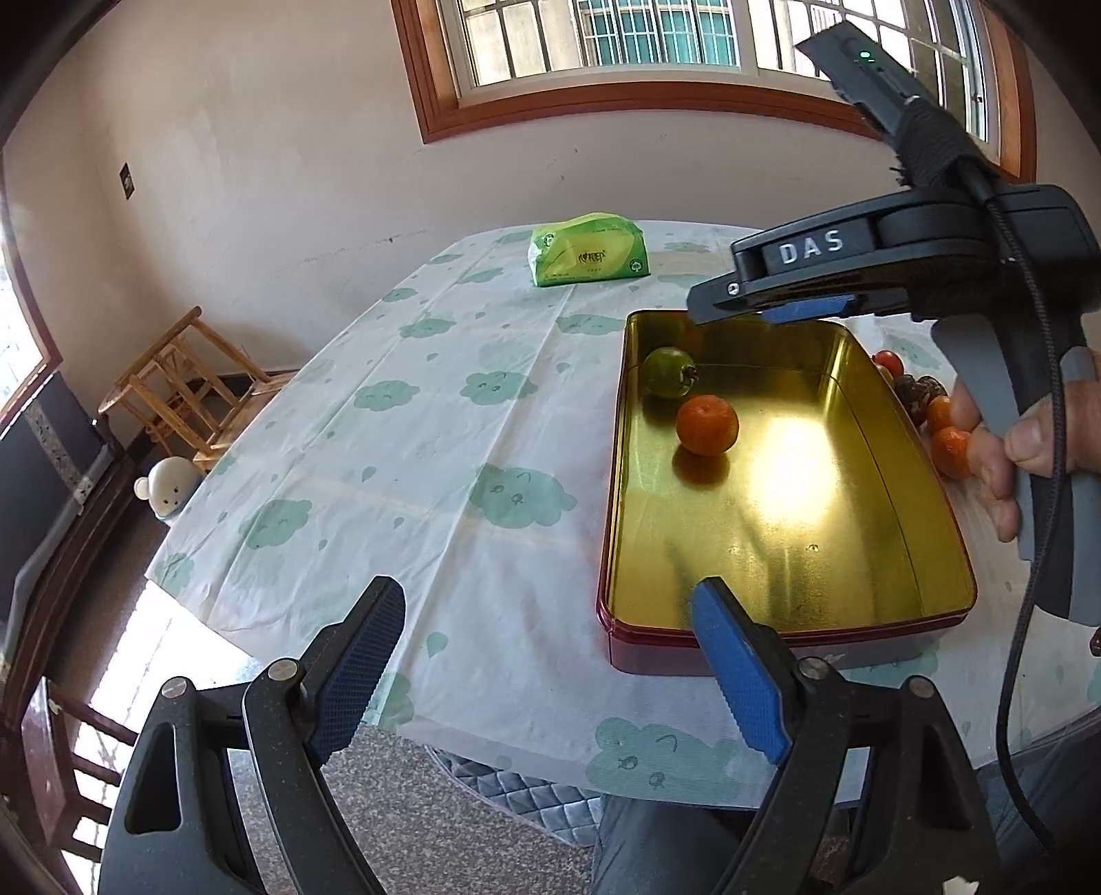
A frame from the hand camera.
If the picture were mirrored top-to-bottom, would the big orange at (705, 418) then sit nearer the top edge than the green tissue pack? yes
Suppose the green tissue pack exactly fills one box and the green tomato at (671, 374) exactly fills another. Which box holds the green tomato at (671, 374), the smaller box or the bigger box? the smaller box
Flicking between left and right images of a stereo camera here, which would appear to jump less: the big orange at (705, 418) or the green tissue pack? the green tissue pack
